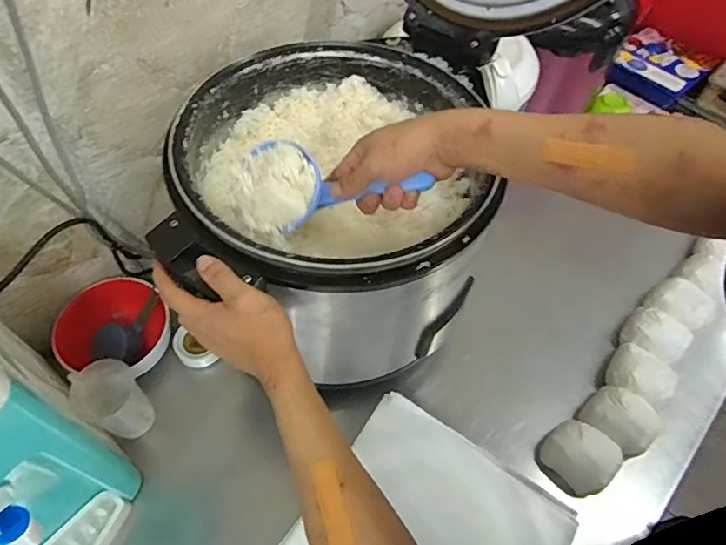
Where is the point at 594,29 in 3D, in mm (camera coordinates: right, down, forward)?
(383, -404, 855)

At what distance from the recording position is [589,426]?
66.6 cm

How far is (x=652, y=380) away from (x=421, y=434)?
0.318 metres

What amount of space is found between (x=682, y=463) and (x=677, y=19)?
0.928 meters

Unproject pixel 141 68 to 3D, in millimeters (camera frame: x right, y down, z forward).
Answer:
(-254, -233, 566)

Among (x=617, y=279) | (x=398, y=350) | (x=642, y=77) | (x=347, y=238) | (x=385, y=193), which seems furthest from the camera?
(x=642, y=77)

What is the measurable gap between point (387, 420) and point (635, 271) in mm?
470

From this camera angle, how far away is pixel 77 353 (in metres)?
0.666

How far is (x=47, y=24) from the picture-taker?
1.562ft

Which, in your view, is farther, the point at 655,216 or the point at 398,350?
the point at 398,350

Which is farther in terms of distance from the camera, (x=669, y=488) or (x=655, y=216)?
(x=669, y=488)

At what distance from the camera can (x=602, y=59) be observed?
86.7 centimetres

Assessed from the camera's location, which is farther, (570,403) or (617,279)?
(617,279)

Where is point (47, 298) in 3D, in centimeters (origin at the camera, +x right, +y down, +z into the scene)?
(-43.1, 3.5, 67.1)

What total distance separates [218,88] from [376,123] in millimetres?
201

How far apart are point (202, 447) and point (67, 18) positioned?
65.6 centimetres

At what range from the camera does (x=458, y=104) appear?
60.3 centimetres

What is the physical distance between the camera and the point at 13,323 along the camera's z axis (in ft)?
2.118

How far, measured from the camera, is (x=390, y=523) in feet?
1.310

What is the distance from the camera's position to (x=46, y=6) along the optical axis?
0.465 metres

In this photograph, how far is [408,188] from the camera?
0.498m

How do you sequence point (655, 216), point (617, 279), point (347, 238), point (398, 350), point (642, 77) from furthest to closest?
point (642, 77) → point (617, 279) → point (398, 350) → point (347, 238) → point (655, 216)

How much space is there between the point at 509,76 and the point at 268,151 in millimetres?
408
